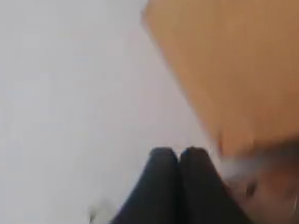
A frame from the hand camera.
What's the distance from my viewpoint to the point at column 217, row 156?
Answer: 39.2 centimetres
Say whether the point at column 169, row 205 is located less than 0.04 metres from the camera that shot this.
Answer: no
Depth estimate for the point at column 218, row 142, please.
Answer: 38.4 centimetres
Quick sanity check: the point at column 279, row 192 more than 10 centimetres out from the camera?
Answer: yes
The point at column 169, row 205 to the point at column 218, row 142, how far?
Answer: 29.6 centimetres
